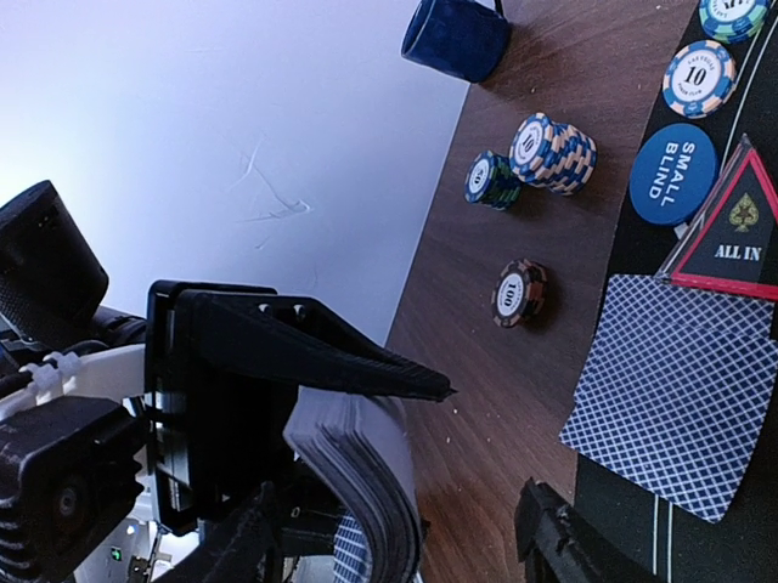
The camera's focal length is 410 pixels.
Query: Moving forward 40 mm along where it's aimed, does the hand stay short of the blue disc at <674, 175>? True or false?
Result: True
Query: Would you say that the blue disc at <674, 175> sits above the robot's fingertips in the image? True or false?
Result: True.
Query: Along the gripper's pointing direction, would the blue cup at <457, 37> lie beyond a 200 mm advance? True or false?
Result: True
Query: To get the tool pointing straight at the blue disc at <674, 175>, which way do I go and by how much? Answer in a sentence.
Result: You'd go 117 mm right and 73 mm up.
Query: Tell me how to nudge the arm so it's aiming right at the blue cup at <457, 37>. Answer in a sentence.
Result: Jog 56 mm right and 168 mm up.
